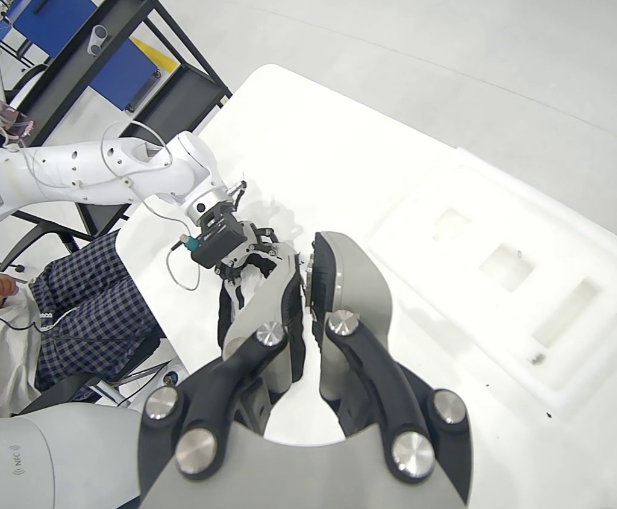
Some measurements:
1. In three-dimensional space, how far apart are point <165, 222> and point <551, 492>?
About 0.805 meters, straight-line.
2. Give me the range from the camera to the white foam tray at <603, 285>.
Around 0.316 meters.
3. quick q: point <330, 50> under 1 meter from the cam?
No.
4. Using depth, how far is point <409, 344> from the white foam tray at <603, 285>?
Close to 0.248 meters.
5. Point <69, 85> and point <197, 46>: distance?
Around 1.514 meters, point to point.
